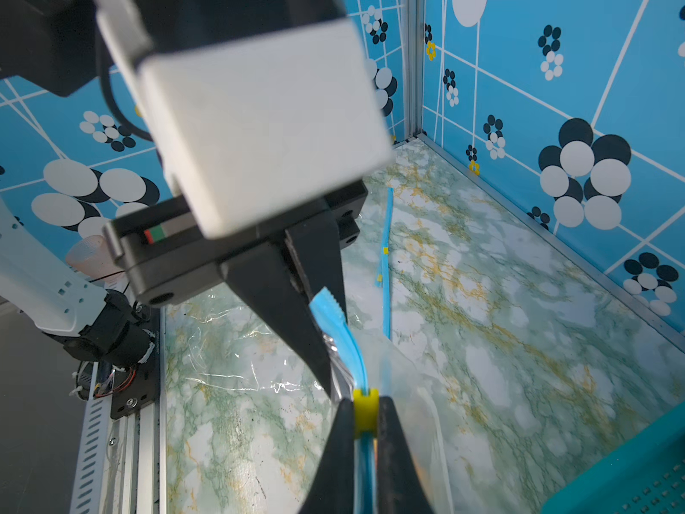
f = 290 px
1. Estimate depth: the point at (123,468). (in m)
0.419
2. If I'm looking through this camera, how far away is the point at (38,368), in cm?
53.4
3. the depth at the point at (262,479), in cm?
38.3
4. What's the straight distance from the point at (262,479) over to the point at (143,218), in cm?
39.8
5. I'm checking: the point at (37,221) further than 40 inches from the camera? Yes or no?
No
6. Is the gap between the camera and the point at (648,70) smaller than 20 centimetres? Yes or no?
No
